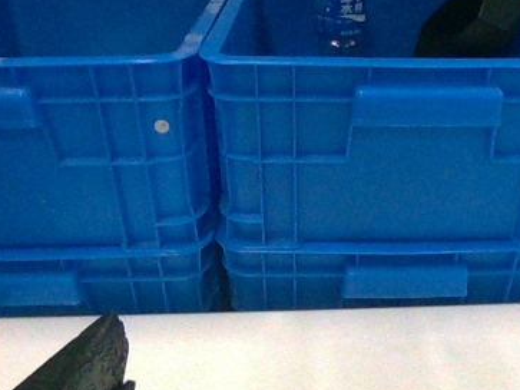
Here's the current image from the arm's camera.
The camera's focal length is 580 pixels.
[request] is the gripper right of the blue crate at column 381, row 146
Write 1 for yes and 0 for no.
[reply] 0
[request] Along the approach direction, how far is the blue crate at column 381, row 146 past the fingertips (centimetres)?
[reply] 31.6
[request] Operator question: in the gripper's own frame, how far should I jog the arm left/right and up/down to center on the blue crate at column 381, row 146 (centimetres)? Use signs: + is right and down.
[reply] [4.0, 11.2]
